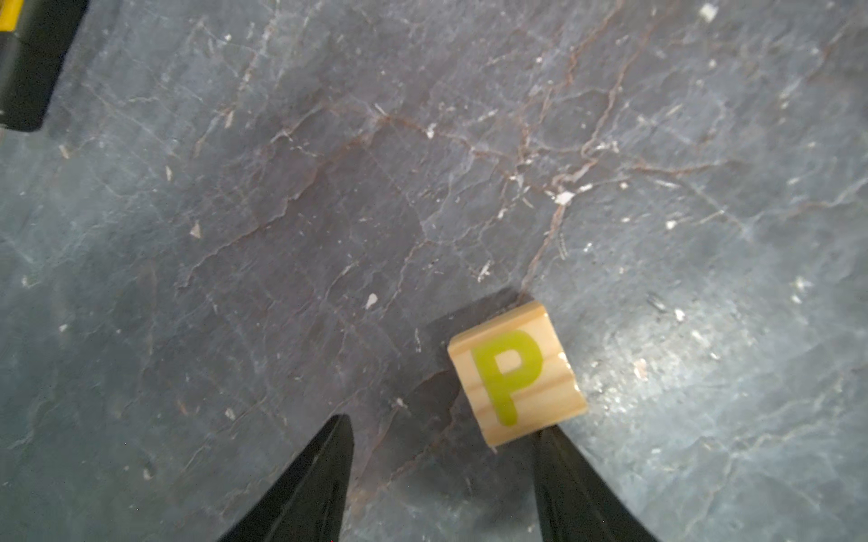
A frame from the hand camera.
gap between jaw tips and the block (cm)?
3.2
